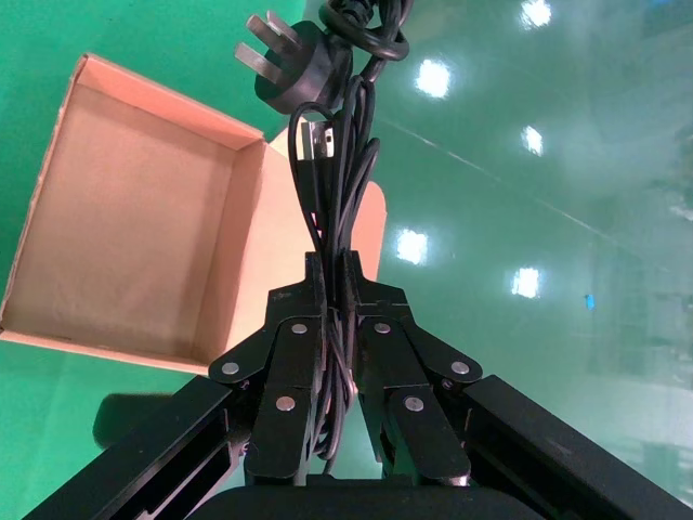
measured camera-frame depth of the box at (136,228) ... 0.415 meters
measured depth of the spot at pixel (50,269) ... 0.368 meters
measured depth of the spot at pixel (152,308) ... 0.419 meters
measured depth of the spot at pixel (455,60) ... 0.723 meters
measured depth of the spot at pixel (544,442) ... 0.085 meters
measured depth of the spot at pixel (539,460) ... 0.084 meters
